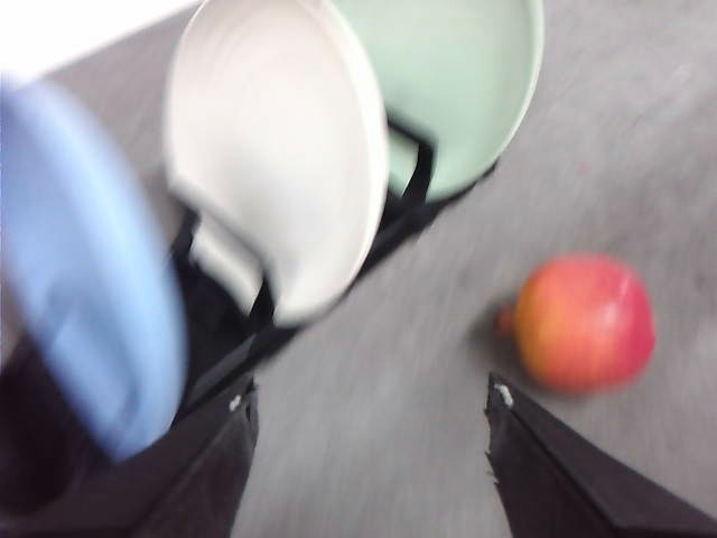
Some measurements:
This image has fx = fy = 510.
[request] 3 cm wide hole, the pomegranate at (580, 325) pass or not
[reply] No
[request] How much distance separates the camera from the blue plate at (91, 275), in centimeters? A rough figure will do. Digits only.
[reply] 31
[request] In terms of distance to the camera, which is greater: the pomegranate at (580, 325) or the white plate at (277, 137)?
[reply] white plate
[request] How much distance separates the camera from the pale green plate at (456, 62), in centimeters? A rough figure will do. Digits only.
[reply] 39
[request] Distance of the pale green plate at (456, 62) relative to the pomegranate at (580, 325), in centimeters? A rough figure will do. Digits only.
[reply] 22
